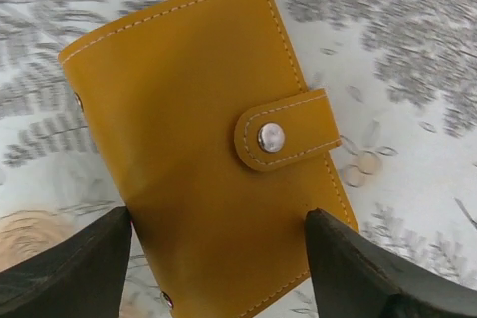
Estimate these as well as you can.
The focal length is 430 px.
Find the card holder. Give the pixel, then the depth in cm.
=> (x=202, y=152), 14 centimetres
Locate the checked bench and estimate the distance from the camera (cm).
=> I'd need a view that shows the checked bench, and this one doesn't.
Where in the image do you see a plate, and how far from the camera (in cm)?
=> I don't see any plate in this image.
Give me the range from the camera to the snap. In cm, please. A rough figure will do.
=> Roughly 14 centimetres.
